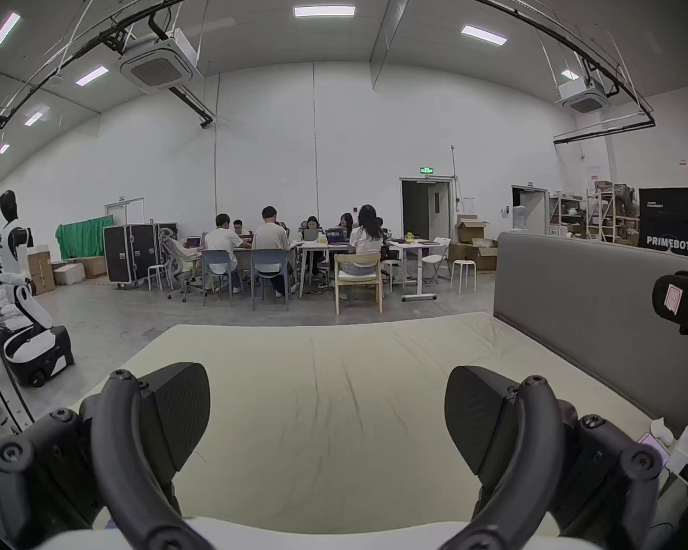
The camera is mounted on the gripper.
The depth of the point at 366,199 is 20 ft.
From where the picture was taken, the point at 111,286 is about 13 ft away.
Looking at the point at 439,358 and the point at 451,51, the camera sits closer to the point at 439,358.
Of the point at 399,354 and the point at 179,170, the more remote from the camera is the point at 179,170.
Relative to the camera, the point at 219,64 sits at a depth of 15 ft.
